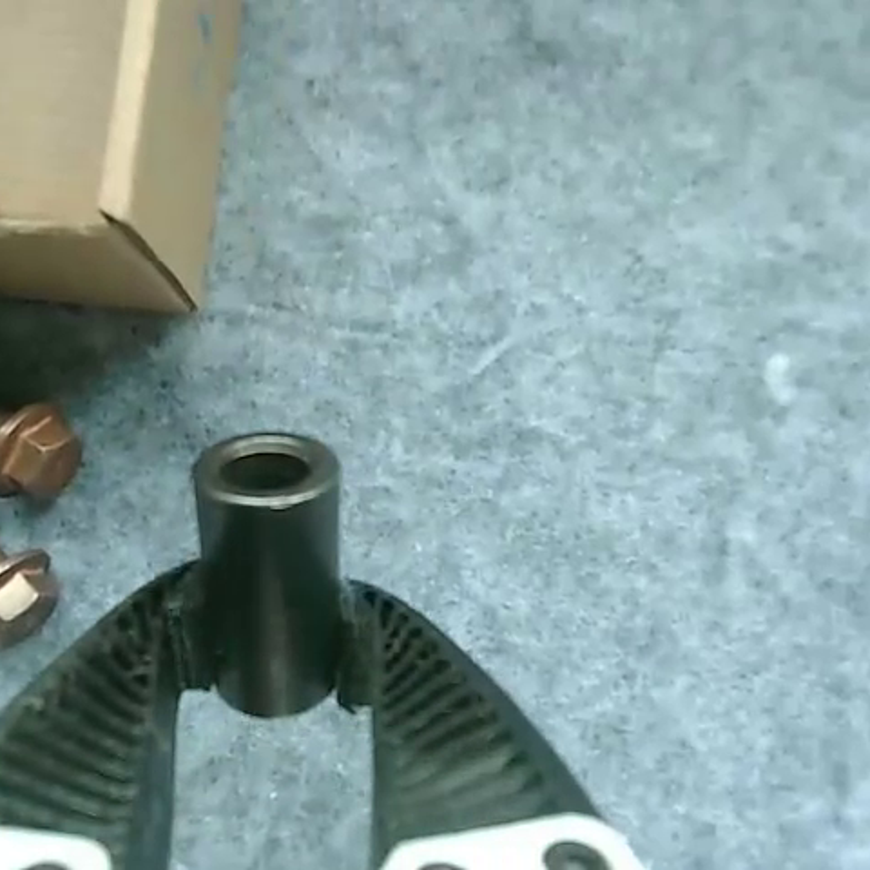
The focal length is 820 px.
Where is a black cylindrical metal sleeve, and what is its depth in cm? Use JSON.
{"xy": [263, 519], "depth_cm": 10.1}
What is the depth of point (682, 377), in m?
0.158
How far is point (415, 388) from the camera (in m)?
0.162
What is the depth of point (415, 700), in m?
0.097
